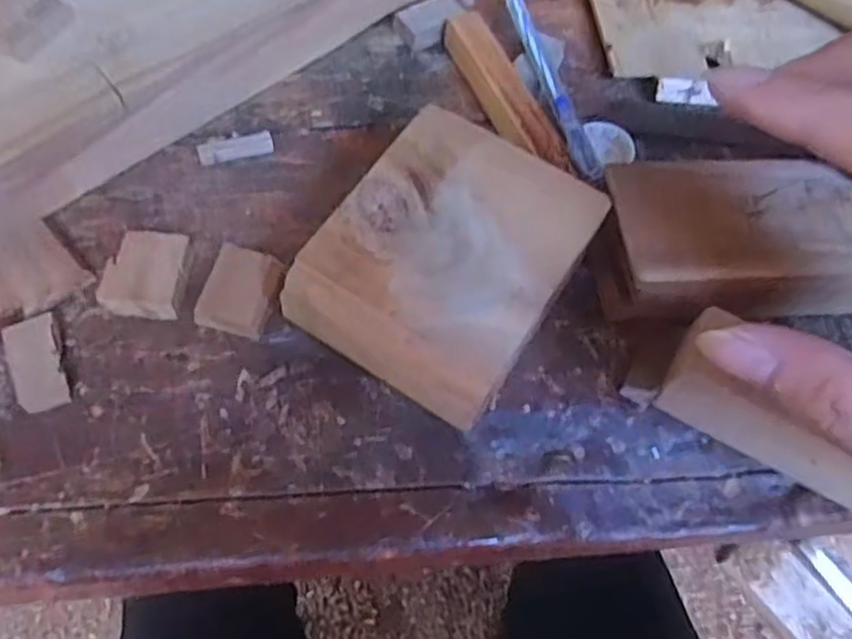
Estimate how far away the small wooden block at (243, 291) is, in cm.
28.9
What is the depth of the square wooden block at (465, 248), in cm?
28.3
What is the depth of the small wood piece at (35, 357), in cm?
26.9
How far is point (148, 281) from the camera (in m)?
0.28
